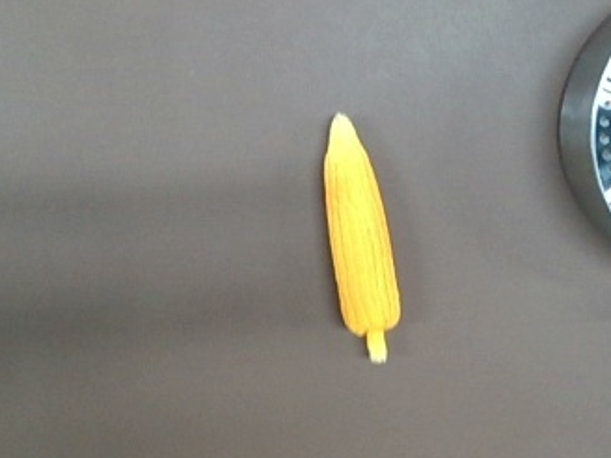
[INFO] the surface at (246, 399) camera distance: 64.8 centimetres
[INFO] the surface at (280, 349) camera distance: 63.8 centimetres
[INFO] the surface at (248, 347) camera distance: 63.9 centimetres
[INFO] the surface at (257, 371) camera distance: 64.3 centimetres
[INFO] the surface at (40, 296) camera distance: 63.8 centimetres
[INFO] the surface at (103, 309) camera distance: 63.8 centimetres
